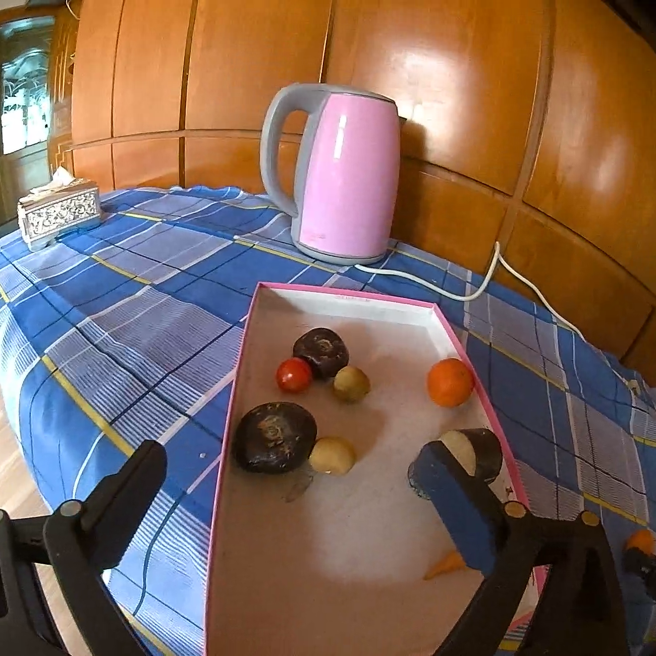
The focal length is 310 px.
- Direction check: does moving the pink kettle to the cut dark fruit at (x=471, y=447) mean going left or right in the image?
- right
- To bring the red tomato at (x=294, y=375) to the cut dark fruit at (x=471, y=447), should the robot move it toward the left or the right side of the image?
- right
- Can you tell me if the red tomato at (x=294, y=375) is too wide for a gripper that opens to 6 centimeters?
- nope
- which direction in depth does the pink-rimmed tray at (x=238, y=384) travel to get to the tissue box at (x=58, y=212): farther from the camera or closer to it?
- farther
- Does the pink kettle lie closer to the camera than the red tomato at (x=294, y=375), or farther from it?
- farther
